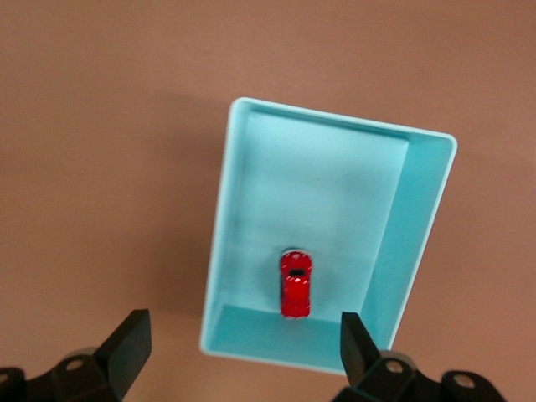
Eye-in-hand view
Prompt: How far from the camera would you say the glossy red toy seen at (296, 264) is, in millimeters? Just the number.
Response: 457

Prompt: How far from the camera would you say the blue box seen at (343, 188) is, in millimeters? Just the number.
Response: 448

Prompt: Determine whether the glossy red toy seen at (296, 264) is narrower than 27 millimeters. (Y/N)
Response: N

